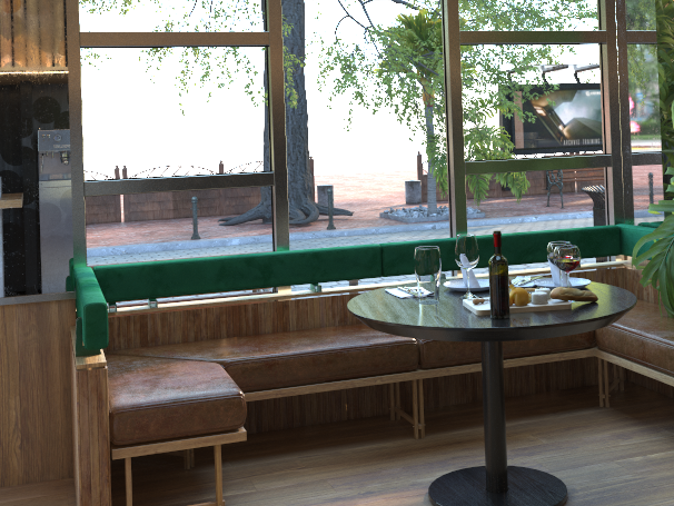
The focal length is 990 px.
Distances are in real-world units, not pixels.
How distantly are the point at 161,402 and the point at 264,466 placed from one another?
0.84m

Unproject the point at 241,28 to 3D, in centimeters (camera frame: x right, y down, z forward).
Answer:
(-48, -111, 485)

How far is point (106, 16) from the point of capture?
4667 mm

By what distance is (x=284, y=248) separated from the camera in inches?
196

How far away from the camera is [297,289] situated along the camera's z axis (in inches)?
200

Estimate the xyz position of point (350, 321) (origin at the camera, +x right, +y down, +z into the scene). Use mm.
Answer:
(72, 332, 4968)

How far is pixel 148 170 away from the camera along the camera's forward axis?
481 centimetres

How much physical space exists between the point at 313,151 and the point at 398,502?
1.86 m

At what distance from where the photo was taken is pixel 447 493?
3917mm

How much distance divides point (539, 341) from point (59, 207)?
7.44 ft

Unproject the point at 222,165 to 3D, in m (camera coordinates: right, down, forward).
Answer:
(-0.56, -0.44, 4.90)

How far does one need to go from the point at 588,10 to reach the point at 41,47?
9.76ft

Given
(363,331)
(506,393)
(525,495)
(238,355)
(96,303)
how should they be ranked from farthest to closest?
(506,393) → (363,331) → (238,355) → (525,495) → (96,303)

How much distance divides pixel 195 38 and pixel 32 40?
2.73ft

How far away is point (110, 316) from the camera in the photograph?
190 inches

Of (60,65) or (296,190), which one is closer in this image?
(60,65)

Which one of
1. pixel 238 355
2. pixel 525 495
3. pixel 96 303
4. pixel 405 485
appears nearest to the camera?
pixel 96 303

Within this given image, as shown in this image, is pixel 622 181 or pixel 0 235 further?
pixel 622 181

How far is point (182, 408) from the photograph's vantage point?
3739 mm

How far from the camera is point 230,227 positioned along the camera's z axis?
4948 mm

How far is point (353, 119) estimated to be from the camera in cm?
507

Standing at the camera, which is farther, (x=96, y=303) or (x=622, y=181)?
(x=622, y=181)

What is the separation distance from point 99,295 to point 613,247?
2852 millimetres
